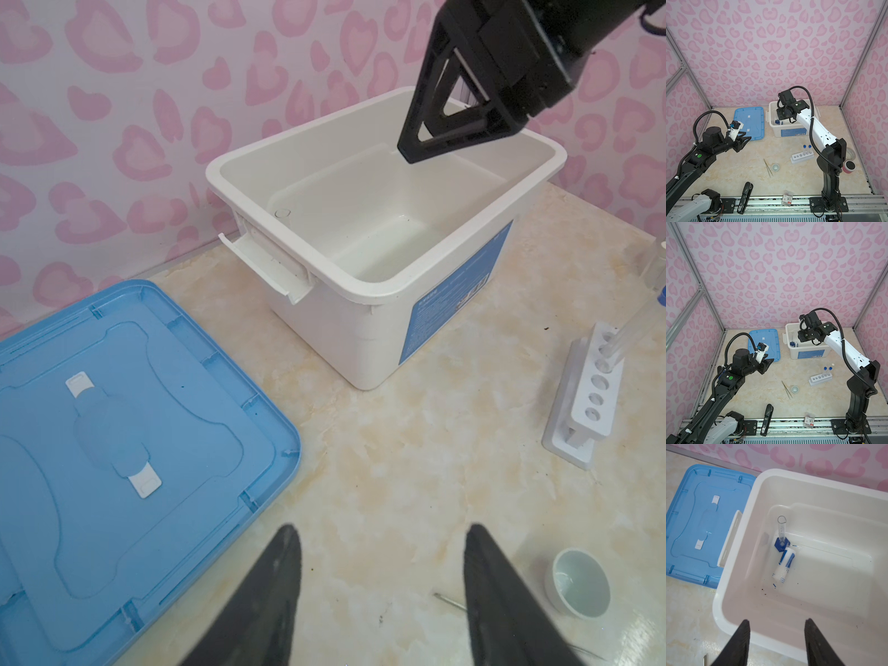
Along the approach axis only, how far from the fingertips to the blue lid @ (91, 404), in cm? -> Estimated 25cm.
How far does the blue lid @ (91, 404) sit to either side of the jaws, in cm? -> 29cm left to line up with the blue lid @ (91, 404).
